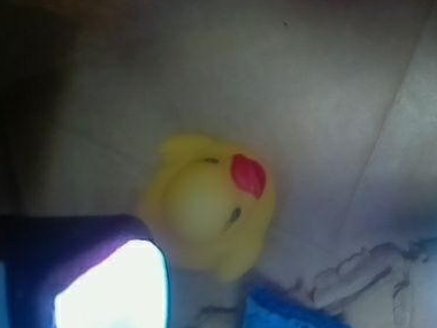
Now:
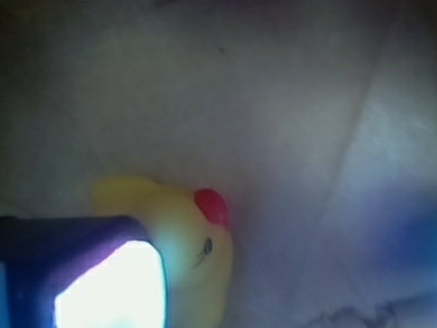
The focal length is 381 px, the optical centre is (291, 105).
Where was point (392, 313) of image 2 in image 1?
[423, 248]
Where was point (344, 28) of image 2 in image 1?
[391, 7]
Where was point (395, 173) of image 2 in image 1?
[430, 132]
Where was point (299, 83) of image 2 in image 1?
[351, 53]
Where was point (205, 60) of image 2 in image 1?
[272, 32]
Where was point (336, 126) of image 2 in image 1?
[381, 90]
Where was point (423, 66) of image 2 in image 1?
out of view
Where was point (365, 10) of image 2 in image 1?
out of view
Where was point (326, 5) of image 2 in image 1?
out of view
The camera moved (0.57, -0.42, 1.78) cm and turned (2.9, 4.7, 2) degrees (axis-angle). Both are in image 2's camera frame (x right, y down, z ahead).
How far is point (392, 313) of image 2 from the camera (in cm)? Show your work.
Match in image 1: (423, 248)
Lens distortion: too large to triangulate
Depth ≈ 8.4 cm
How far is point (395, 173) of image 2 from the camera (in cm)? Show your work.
Match in image 1: (430, 132)
Lens distortion: small
Without the rotation = (430, 132) rotated by (-2.9, -4.7, -2) degrees = (397, 146)
Shift in y = 146 − 173 = -27 px
Pixels from centre = 146 − 105 = 41 px
Depth = (focal length × move down − pixels from centre × move ahead) / shift = (381 × (-0.42) − 41 × 1.78) / (-27) = (-160.02 − 72.98) / (-27) = -233 / (-27) = 8.6 cm
